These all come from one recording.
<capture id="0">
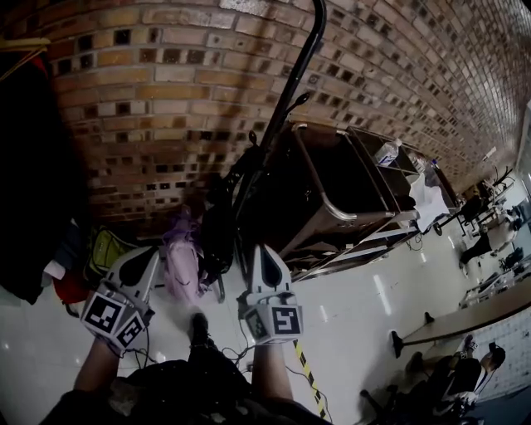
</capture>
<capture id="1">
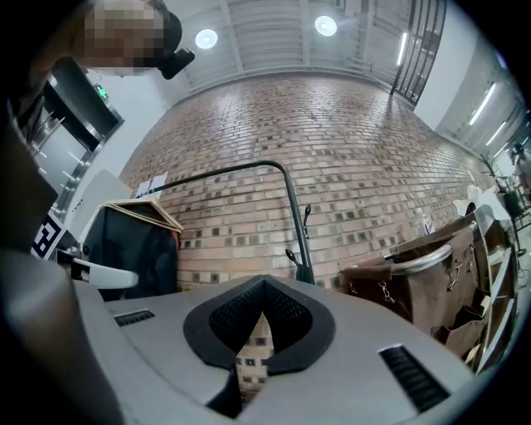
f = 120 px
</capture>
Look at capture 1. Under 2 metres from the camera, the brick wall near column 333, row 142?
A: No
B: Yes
B
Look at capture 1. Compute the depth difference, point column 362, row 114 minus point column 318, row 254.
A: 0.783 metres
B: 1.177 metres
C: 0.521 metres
C
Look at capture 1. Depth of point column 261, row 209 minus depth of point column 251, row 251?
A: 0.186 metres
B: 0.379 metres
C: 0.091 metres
C
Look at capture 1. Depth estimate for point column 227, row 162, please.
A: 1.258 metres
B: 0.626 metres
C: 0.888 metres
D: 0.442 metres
C
